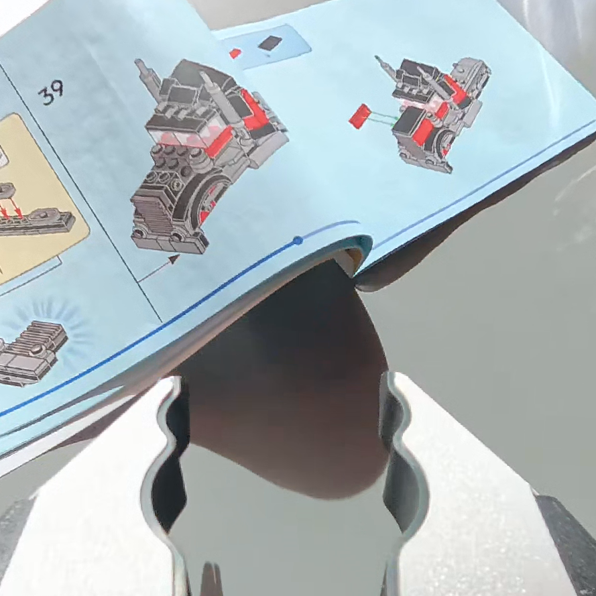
[request] From where this photo was taken, how far away is the spot at [547, 369]?
[reply] Roughly 216 mm.
[request] what is distance of the spot at [525, 446] to the camera
[reply] Estimated at 193 mm.
[request] Tell me the distance from the camera to the spot at [286, 227].
[reply] 181 mm, roughly.
[request] Checking: how far is the spot at [525, 446] from the spot at [286, 227]?
[reply] About 117 mm, straight-line.
[request] How much distance separates the camera from the spot at [493, 474]?
[reply] Roughly 93 mm from the viewpoint.
[request] The spot at [163, 434] is how far from the camera?
[reply] The depth is 104 mm.
[request] I want to know how far the spot at [585, 584] is from the camera.
[reply] It's 69 mm away.
